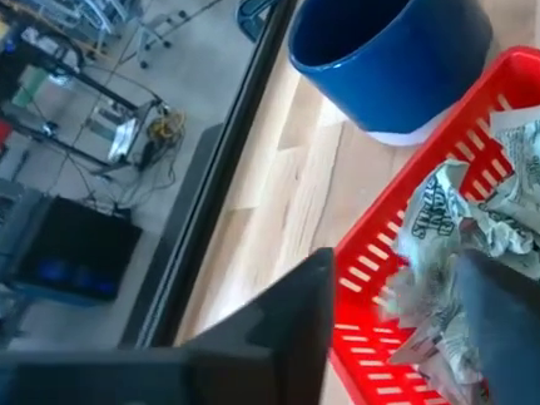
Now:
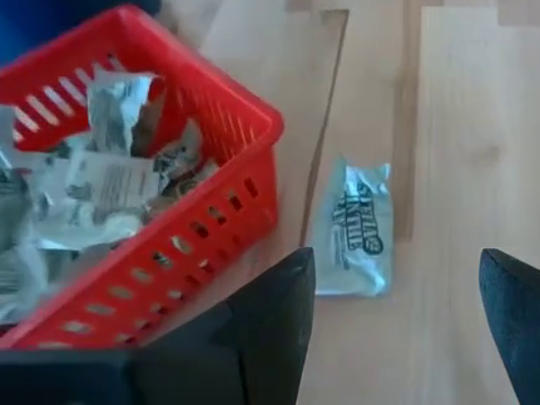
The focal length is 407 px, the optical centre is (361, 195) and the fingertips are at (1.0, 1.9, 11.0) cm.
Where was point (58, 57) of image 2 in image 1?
[466, 113]
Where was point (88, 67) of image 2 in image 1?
[486, 115]
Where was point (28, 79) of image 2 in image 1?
[448, 138]
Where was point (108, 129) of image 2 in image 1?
[527, 169]
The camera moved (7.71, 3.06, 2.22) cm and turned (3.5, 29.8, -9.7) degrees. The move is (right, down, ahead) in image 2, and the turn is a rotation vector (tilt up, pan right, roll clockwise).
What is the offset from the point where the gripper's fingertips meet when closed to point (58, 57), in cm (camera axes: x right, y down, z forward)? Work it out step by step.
Same point in image 1: (466, 113)
Lens distortion: small
Corrected for the turn = (466, 113) rotated by (-3.5, -29.8, 9.7) degrees = (261, 140)
Parallax in x = 261 - 58 = 203 px
Pixels from centre = 261 - 361 = -100 px
Depth = (focal length * move right - pixels from centre * move ahead) / parallax = (407 * 7.71 - (-100) * 2.22) / 203 = (3137.97 - (-222)) / 203 = 3359.97 / 203 = 16.6 cm
Right of the camera ~ -12.6 cm
Down from the camera ~ -5.7 cm
Offset = (right, down, depth) - fingertips = (-12.6, -5.7, 16.6) - (1.0, 1.9, 11.0) = (-13.6, -7.6, 5.6) cm
Between the fingers? no
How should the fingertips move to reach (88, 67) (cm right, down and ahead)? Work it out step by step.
Same point in image 1: (486, 115)
Lens distortion: small
Corrected for the turn = (486, 115) rotated by (-3.5, -29.8, 9.7) degrees = (279, 146)
Parallax in x = 279 - 88 = 191 px
Pixels from centre = 279 - 361 = -82 px
Depth = (focal length * move right - pixels from centre * move ahead) / parallax = (407 * 7.71 - (-82) * 2.22) / 191 = (3137.97 - (-182.04)) / 191 = 3320.01 / 191 = 17.4 cm
Right of the camera ~ -11.9 cm
Down from the camera ~ -5.6 cm
Offset = (right, down, depth) - fingertips = (-11.9, -5.6, 17.4) - (1.0, 1.9, 11.0) = (-12.9, -7.5, 6.4) cm
Between the fingers? no
